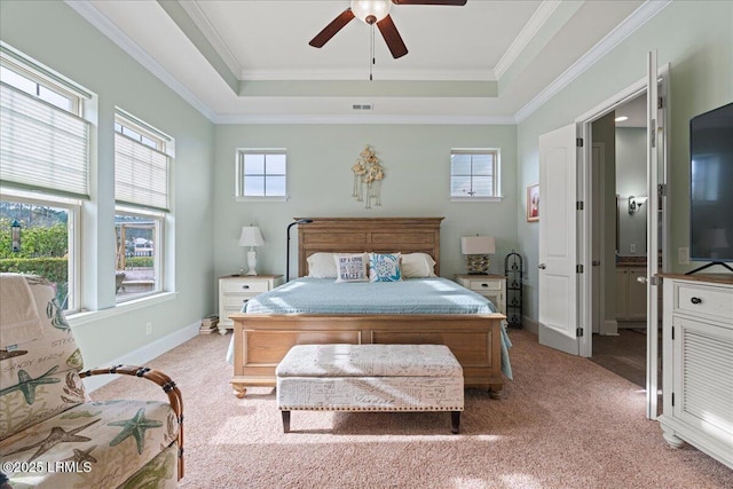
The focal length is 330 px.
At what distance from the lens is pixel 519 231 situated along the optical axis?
15.9 ft

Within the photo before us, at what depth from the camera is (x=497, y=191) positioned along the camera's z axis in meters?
4.98

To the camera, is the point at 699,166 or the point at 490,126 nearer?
the point at 699,166

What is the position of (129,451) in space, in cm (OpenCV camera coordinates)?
(-90, 79, 128)

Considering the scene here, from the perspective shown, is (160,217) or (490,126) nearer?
(160,217)

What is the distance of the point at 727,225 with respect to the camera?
5.74 feet

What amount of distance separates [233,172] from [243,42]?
71.2 inches

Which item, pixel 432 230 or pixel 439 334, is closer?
pixel 439 334

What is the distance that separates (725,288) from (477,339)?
4.54ft

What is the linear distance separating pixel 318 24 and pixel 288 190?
2201 millimetres

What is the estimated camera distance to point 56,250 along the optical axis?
2.54 meters

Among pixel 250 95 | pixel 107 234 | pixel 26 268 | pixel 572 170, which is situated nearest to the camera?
pixel 26 268

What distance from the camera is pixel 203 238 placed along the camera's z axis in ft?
15.0

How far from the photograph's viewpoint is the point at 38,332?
1526mm

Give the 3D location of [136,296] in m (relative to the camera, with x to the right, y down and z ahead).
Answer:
(-2.34, 0.52, 3.41)

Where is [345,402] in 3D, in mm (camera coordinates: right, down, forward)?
(-129, 963, 2041)

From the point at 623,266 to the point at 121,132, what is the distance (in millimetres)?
6252

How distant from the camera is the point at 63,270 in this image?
260 cm

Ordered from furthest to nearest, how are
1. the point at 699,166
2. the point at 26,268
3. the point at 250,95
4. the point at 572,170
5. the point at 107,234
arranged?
the point at 250,95 > the point at 572,170 > the point at 107,234 > the point at 26,268 > the point at 699,166

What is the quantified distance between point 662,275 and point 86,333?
13.2 ft

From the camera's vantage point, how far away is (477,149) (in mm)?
4969

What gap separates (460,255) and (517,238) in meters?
0.86

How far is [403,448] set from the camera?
1927 millimetres
